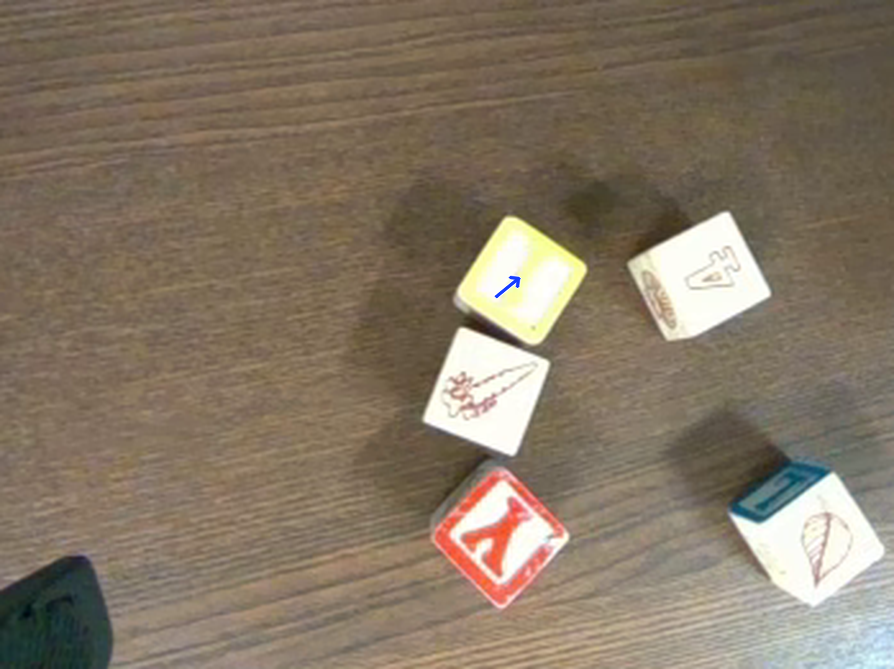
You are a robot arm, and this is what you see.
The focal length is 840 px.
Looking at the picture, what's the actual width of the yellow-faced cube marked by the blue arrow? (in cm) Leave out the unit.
3.1
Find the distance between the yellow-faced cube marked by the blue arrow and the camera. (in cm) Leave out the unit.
25.2
